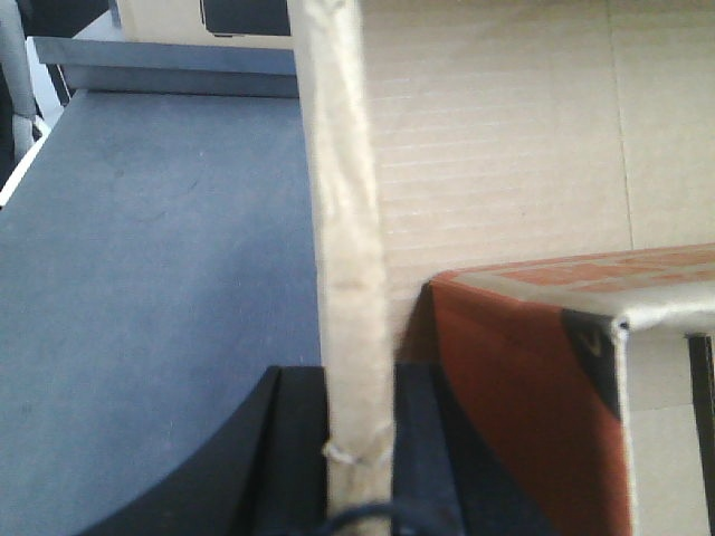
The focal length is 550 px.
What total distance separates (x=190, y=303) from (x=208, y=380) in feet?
0.321

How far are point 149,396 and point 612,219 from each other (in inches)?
16.78

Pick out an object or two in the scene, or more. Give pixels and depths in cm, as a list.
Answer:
- reddish-brown carton [525,391]: 12.8 cm

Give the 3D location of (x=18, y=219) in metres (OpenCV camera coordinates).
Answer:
(-0.389, -0.029, 0.664)

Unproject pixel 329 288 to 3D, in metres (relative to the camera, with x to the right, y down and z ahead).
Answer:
(-0.002, 0.007, 0.081)

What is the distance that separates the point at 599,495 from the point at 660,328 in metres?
0.035

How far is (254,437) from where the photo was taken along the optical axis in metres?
0.081

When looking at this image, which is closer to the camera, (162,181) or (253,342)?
(253,342)

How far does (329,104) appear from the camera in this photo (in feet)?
0.262

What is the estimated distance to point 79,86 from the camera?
827 mm

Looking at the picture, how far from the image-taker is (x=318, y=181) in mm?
81

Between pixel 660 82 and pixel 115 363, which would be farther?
pixel 115 363

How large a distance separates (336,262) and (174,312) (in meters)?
0.538

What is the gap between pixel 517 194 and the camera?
0.773 feet

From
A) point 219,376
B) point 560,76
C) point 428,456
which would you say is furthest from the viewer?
point 219,376

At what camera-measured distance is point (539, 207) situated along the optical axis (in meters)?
0.246

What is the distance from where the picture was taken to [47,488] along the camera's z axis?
44.9cm

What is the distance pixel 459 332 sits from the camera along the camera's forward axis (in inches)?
6.87
